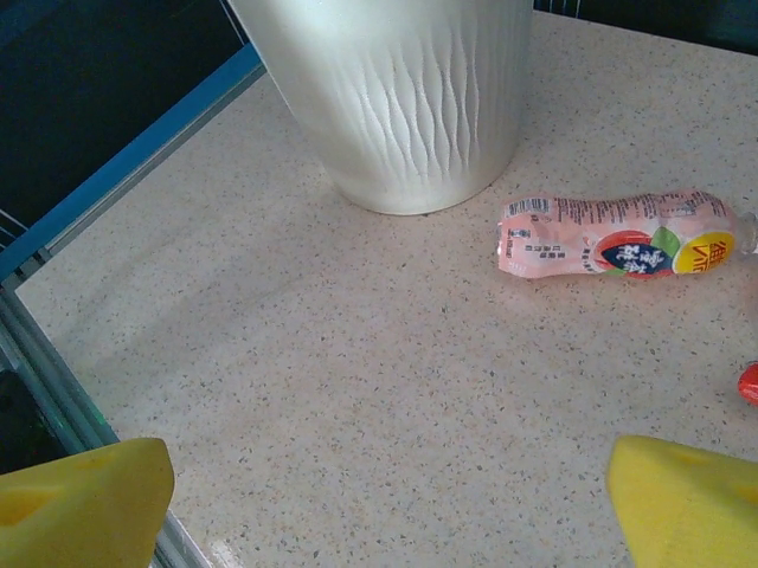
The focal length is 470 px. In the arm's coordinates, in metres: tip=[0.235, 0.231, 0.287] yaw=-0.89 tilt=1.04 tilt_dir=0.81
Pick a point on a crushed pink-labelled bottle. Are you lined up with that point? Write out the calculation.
Crushed pink-labelled bottle: at (648, 236)
Going straight down, the gripper lands at: (473, 545)
Gap right in the image ~ 0.153 m
Gap up in the image ~ 0.195 m
Image right, in the arm's axes = (cos(yaw), sin(yaw)) = (cos(-0.89), sin(-0.89)) = (0.629, -0.777)
Image up, in the arm's axes = (-sin(yaw), cos(yaw)) = (0.777, 0.629)
Move = gap right * image right + gap up * image up = 0.153 * (0.629, -0.777) + 0.195 * (0.777, 0.629) = (0.248, 0.004) m
Target = tip + move = (0.235, 0.231) + (0.248, 0.004) = (0.483, 0.235) m
Distance to move = sqrt(0.248**2 + 0.004**2) = 0.248 m
Lined up (within 0.02 m)? 0.248 >= 0.02, so no
